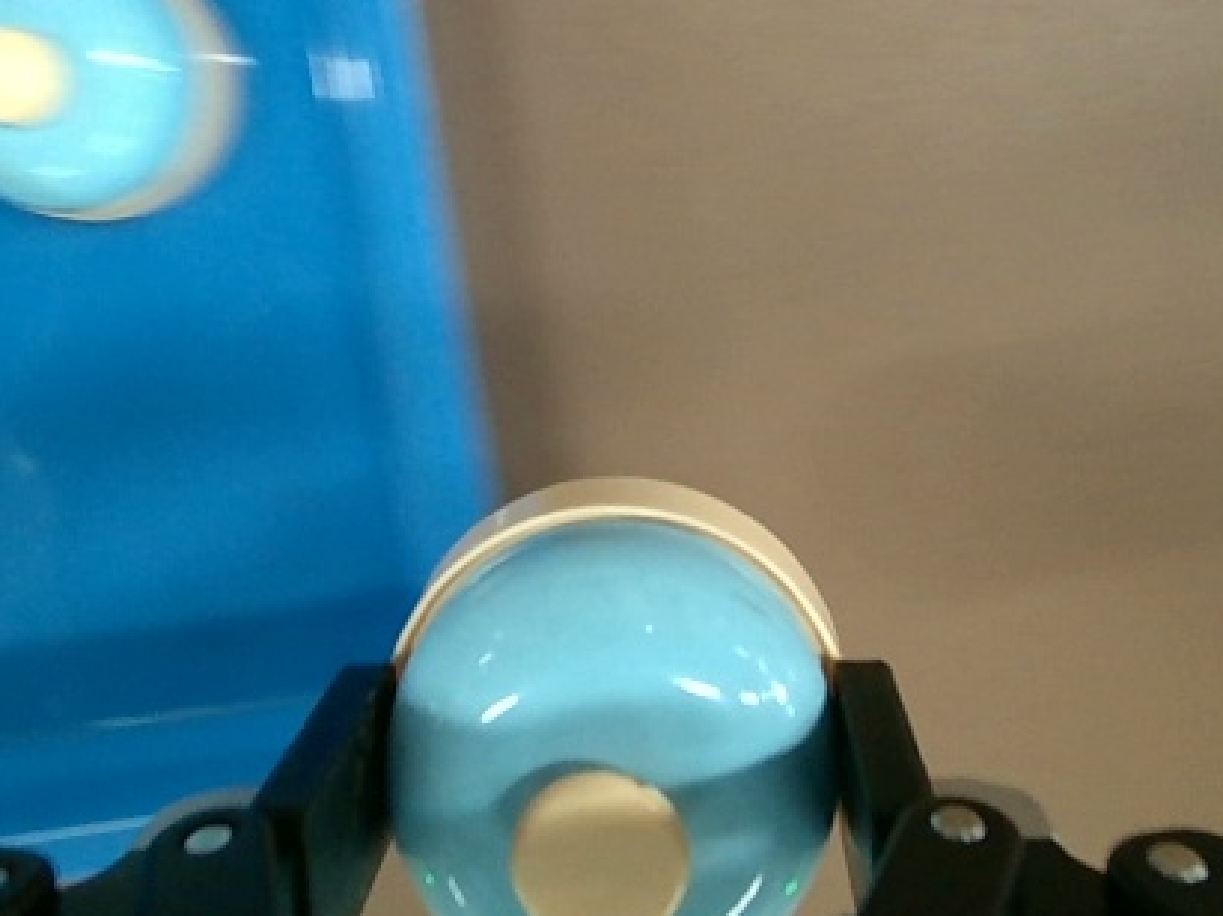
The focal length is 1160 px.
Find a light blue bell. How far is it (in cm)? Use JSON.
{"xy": [611, 718], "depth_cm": 12.6}
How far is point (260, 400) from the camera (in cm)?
28.8
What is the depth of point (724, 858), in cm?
12.8
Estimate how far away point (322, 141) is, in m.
0.280
